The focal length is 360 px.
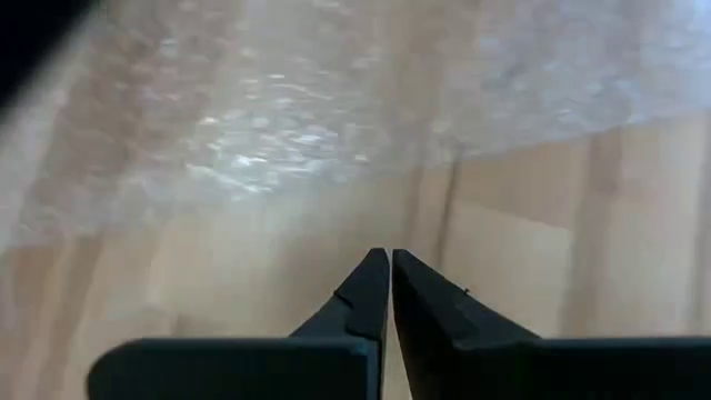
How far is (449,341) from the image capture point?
5.8cm

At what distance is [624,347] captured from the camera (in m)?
0.035

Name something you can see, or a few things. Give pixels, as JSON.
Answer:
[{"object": "sheet", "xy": [278, 122]}]

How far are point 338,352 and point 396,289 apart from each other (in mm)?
57

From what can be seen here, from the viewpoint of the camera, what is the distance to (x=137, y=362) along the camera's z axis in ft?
0.113

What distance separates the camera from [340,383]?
0.116 feet

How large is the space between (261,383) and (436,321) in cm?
3.7

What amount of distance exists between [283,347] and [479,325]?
0.040 m

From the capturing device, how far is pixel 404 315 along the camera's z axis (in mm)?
84

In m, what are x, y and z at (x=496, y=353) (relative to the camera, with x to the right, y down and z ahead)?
(0.016, 0.018, 0.043)

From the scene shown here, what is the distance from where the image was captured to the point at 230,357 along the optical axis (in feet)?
0.113

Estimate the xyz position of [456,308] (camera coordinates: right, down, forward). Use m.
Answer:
(0.018, 0.020, 0.068)

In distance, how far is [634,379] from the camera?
0.035 meters

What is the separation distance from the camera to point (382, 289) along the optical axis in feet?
0.251
